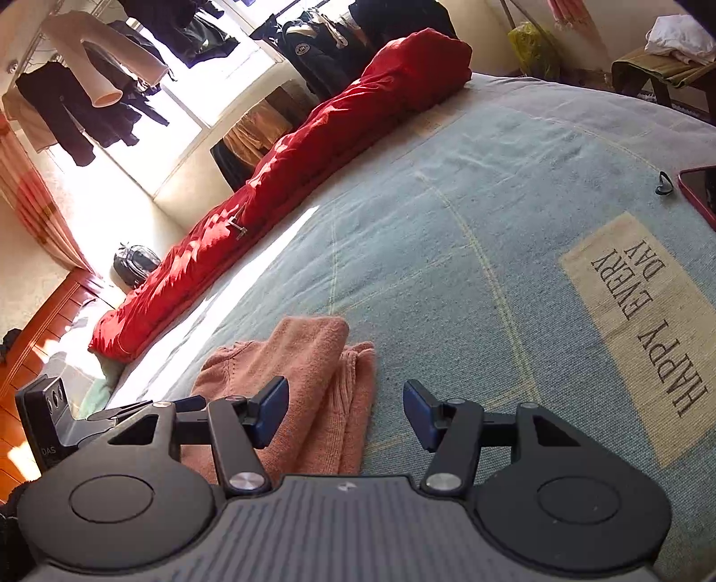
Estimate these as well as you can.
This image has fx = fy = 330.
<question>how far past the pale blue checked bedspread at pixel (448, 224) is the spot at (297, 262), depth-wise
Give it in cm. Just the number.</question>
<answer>19.9</answer>
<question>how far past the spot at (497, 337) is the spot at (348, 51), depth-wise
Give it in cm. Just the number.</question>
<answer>117.8</answer>
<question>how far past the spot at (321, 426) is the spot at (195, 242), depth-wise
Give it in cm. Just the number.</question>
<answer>85.2</answer>
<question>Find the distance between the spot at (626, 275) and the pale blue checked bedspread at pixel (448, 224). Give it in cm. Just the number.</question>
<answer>19.1</answer>
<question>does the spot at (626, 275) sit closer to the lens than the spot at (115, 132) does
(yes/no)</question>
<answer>Yes.</answer>
